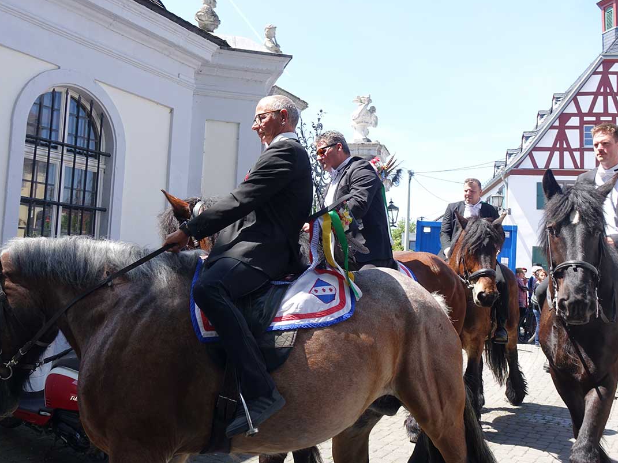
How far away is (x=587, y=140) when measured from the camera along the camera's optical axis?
31726mm

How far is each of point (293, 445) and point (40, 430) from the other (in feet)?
11.1

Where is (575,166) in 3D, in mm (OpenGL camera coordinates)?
(15673, 3806, -31974)

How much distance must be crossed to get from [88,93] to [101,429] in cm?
578

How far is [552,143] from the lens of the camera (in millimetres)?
32471

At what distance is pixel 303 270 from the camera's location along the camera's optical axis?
318 centimetres

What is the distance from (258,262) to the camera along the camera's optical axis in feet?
9.40

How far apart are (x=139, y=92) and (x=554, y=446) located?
7084 millimetres

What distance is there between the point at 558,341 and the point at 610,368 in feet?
1.28

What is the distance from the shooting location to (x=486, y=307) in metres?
6.09

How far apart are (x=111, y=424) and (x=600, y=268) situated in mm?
3585

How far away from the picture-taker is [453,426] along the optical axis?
3292mm

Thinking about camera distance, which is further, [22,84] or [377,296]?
[22,84]

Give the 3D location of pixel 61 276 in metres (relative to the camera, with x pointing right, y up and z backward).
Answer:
(-1.33, -0.24, -2.89)

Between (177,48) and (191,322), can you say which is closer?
(191,322)

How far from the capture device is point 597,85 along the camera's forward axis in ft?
105

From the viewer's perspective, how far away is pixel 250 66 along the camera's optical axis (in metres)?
9.53

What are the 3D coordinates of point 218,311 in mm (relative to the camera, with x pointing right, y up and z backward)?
(-441, -388, -2613)

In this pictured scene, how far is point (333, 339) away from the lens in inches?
112

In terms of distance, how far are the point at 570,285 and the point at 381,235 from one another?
1.51 metres

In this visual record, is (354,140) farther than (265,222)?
Yes

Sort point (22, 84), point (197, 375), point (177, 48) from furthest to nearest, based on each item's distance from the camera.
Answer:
1. point (177, 48)
2. point (22, 84)
3. point (197, 375)

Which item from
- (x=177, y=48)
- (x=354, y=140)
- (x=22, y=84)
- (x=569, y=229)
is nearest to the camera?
(x=569, y=229)
